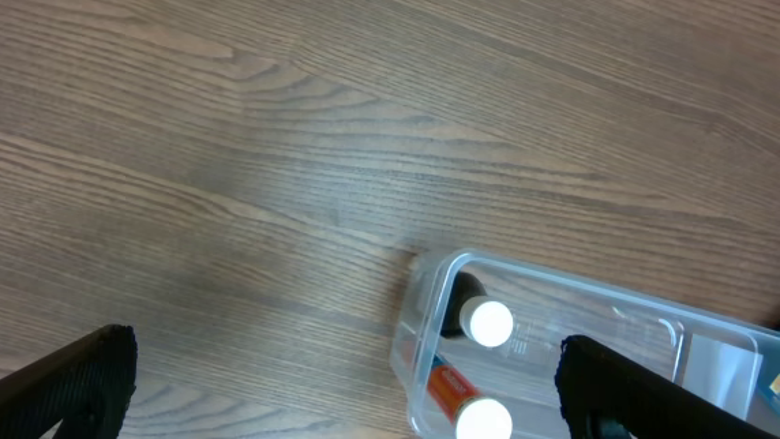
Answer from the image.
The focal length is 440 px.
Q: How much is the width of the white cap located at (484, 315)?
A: 1.4 in wide.
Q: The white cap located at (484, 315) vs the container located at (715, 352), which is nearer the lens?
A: the white cap
